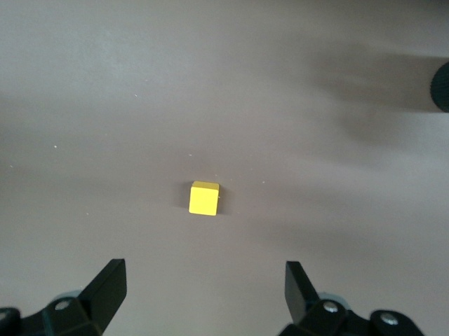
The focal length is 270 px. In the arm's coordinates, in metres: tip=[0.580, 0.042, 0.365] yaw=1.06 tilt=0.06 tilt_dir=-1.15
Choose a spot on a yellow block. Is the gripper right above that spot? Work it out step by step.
Yellow block: at (203, 192)
Going straight down, the gripper lands at: (225, 169)
Gap right in the picture ≈ -0.037 m
Gap up in the picture ≈ -0.034 m
Picture right, in the arm's axes = (cos(yaw), sin(yaw)) = (cos(1.06), sin(1.06)) = (0.489, 0.872)
Picture up, in the arm's axes = (-sin(yaw), cos(yaw)) = (-0.872, 0.489)
Move = gap right × picture right + gap up × picture up = -0.037 × (0.489, 0.872) + (-0.034) × (-0.872, 0.489) = (0.012, -0.049) m
Goal = tip + move = (0.580, 0.042) + (0.012, -0.049) = (0.592, -0.007) m
Distance to move = √(0.012² + (-0.049)²) = 0.050 m
Lined up (within 0.02 m)? 0.050 ≥ 0.02, so no
